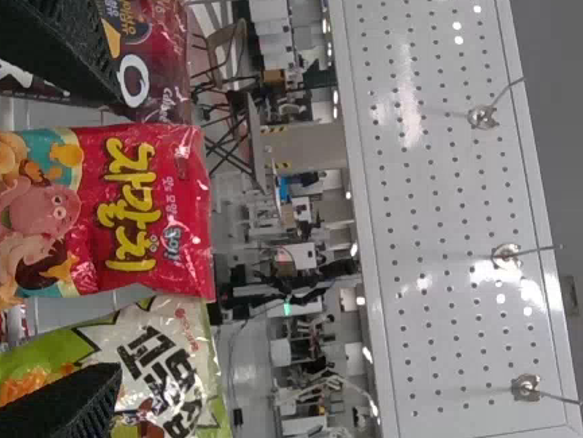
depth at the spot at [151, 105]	54.2cm
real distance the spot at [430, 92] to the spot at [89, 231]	35.5cm
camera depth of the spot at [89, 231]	48.3cm
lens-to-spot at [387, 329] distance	50.8cm
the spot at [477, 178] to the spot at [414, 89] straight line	11.3cm
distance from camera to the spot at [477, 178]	51.9cm
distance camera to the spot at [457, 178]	52.2cm
